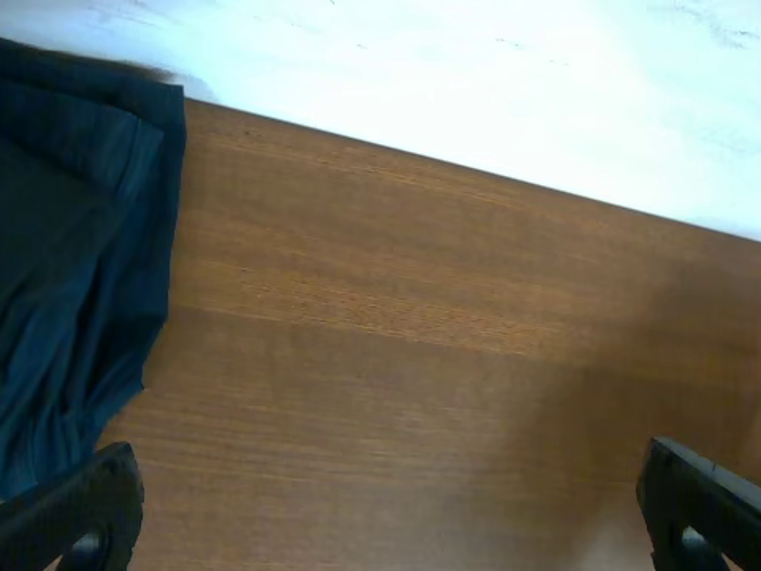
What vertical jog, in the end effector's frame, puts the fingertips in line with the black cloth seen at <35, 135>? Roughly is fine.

2 cm up

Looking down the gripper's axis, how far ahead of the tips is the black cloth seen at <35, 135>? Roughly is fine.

23 cm

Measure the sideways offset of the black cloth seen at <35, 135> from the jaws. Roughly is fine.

21 cm left

